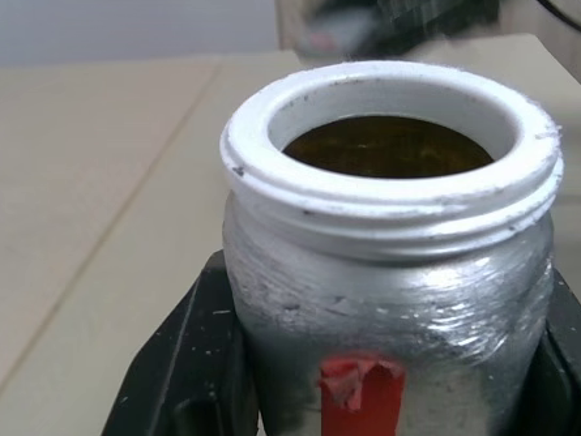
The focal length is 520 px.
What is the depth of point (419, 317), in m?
0.055
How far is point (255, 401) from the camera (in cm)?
7.4
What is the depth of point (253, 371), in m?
0.071
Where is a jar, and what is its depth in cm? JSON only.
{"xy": [418, 276], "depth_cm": 5.4}
